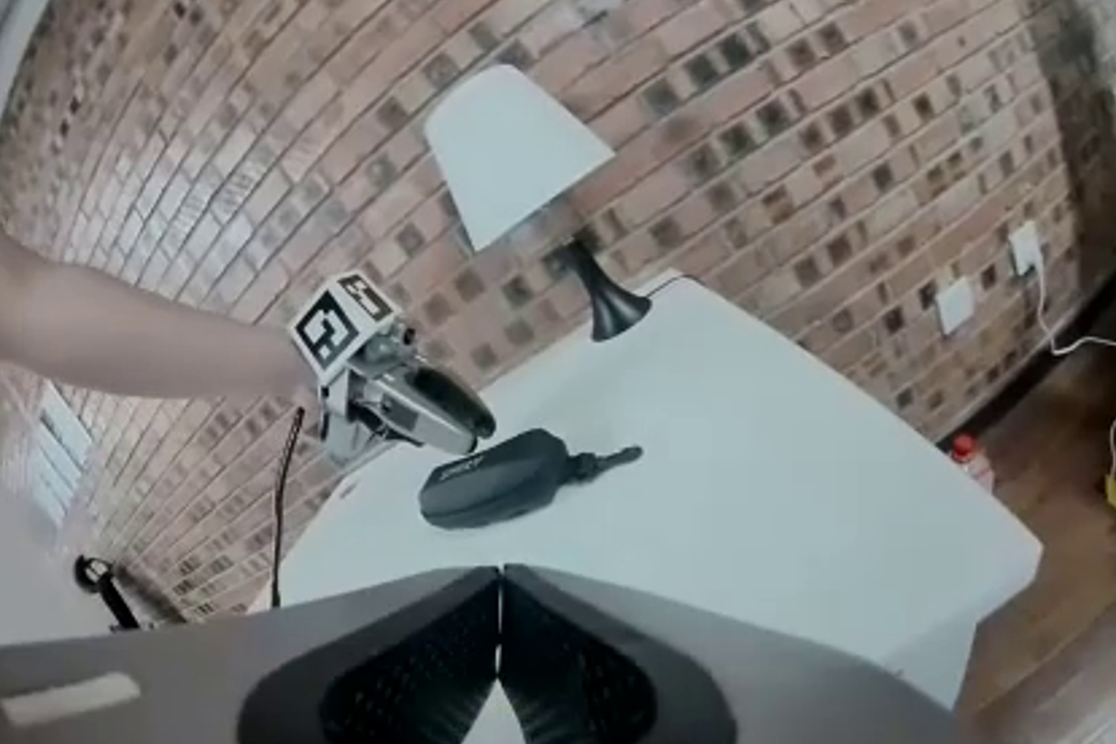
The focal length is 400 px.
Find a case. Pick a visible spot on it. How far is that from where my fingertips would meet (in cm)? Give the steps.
Where the fingertips would meet: at (475, 562), depth ≈ 10.7 cm
Case: at (502, 481), depth ≈ 31.3 cm
Ahead = object depth − fingertip depth = 31.3 − 10.7 = 20.6 cm
Right of the fingertips ≈ 0.9 cm
Down from the fingertips ≈ 3.3 cm
Distance = √(ahead² + right² + down²) = √(20.6² + 0.9² + 3.3²) = 20.9 cm
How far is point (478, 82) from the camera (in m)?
0.412
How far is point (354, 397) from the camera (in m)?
0.341
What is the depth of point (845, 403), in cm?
19.6
